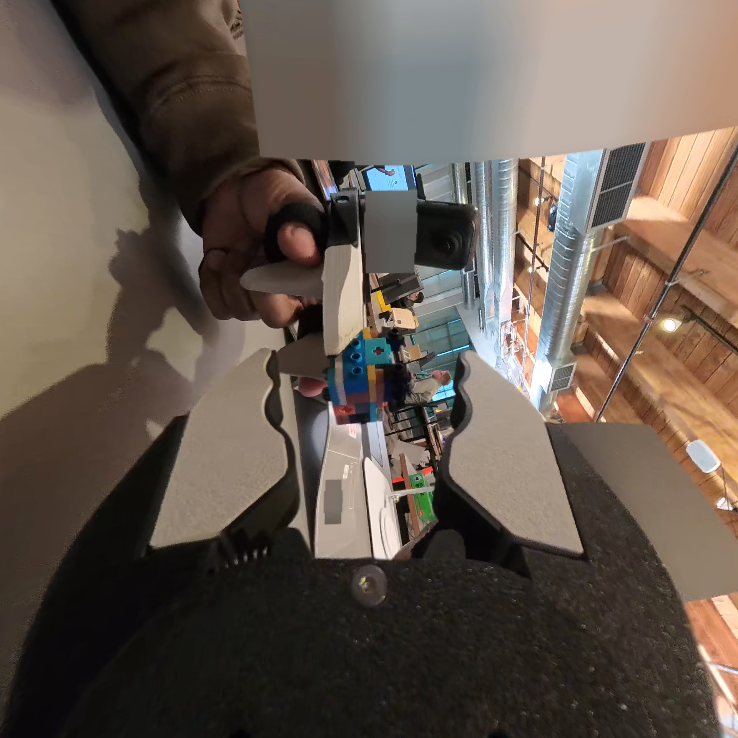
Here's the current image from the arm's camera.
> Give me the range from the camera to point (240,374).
Roughly 11 cm.
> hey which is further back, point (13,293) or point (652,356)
Point (652,356) sits farther back.
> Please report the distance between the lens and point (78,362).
That's 14 cm.
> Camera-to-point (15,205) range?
Point (15,205) sits about 13 cm away.
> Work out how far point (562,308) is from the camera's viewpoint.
Somewhere near 353 cm.
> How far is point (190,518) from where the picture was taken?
Roughly 6 cm.
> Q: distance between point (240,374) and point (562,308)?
It's about 416 cm.
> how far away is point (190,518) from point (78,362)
approx 12 cm
